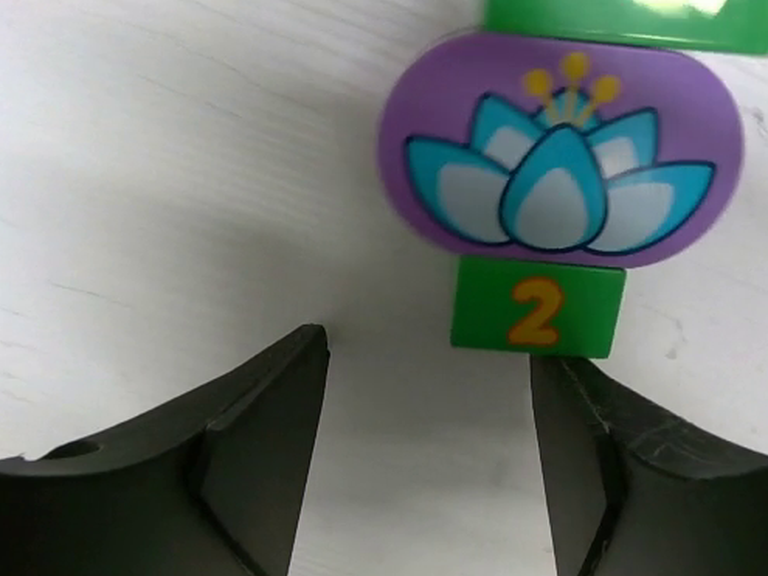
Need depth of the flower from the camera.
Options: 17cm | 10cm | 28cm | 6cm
10cm

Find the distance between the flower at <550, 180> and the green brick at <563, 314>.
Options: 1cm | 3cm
3cm

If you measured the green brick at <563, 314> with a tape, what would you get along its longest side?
3cm

